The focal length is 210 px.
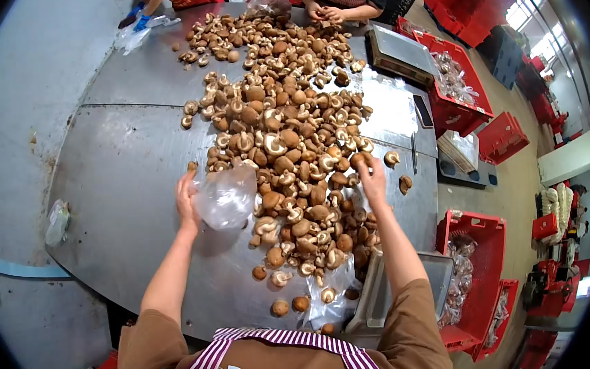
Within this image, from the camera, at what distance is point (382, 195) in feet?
1.69

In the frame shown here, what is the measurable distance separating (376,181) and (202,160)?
1.741 feet

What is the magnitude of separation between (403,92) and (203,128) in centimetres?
85.1

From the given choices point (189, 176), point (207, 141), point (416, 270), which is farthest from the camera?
point (207, 141)

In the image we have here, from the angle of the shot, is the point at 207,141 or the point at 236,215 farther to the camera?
the point at 207,141

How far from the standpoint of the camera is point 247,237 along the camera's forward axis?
2.002ft

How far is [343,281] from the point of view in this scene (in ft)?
1.83

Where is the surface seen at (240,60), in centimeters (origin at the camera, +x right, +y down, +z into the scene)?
(-22.3, -51.9, 76.2)

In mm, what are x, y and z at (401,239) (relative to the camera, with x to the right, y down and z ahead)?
(242, 125, 431)

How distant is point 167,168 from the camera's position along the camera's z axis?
627 mm

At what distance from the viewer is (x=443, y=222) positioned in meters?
0.71

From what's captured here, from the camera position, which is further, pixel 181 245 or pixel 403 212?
pixel 403 212

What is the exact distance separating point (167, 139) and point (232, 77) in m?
0.35

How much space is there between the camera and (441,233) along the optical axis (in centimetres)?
70.1

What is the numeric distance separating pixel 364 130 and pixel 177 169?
2.236 feet

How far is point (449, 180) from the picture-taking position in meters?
1.63

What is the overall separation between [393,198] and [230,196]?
1.811 ft

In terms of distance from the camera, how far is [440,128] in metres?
1.04

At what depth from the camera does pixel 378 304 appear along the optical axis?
1.671ft

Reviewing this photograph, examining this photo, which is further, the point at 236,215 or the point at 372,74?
the point at 372,74

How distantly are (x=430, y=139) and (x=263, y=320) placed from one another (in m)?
0.96

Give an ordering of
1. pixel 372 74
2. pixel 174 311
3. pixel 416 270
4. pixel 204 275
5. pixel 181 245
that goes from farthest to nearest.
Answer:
1. pixel 372 74
2. pixel 204 275
3. pixel 181 245
4. pixel 416 270
5. pixel 174 311

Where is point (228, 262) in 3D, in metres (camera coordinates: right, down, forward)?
(-0.199, 0.237, 0.591)
